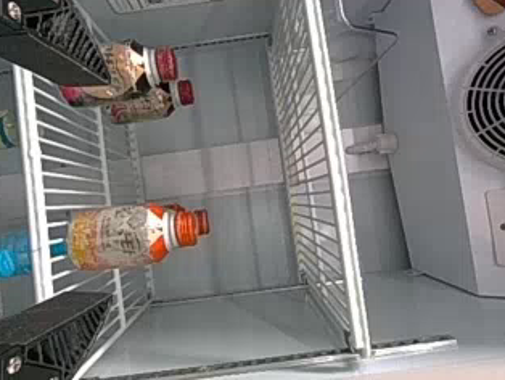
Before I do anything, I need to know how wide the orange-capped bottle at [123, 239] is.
approx. 62 mm

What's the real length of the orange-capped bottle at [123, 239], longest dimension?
approx. 133 mm

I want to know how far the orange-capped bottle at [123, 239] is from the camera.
approx. 355 mm

